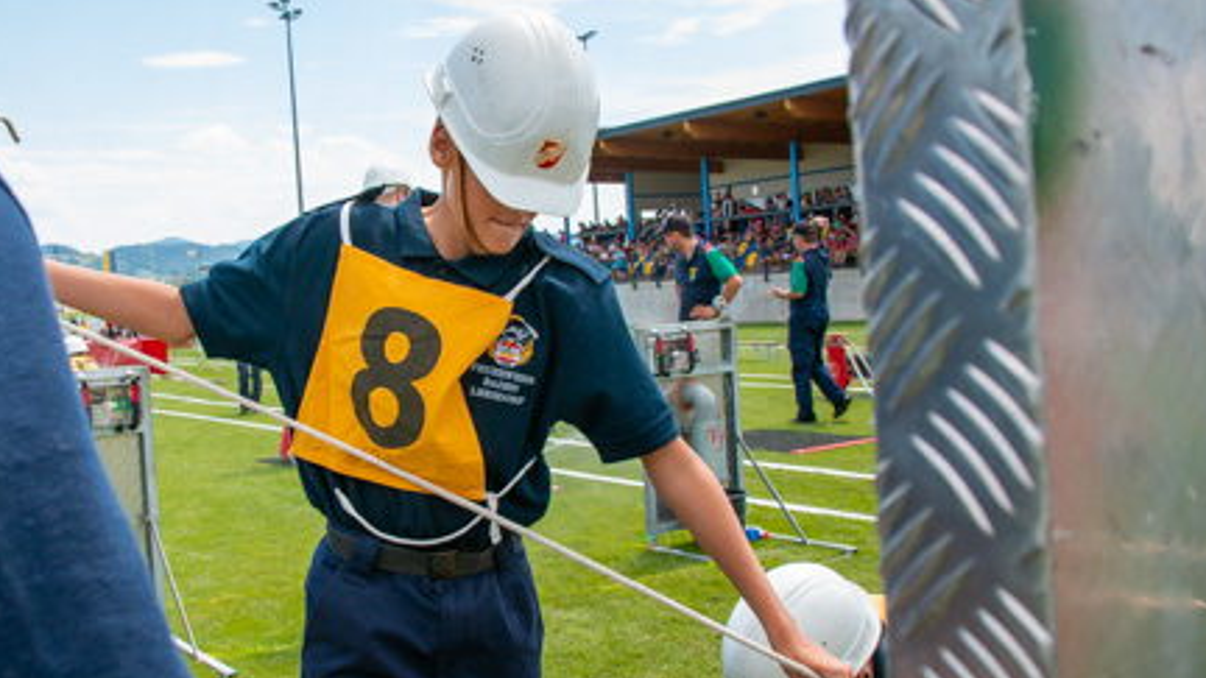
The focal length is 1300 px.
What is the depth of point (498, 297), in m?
1.743
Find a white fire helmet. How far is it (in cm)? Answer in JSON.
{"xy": [520, 110], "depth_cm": 174.5}
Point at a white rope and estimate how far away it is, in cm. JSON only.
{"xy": [450, 498], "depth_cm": 145.1}
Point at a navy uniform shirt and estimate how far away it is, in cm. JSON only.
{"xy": [498, 383], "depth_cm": 175.4}
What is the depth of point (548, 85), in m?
1.750
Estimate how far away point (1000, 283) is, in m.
0.678
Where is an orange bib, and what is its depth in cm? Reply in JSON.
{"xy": [400, 375], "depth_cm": 174.0}
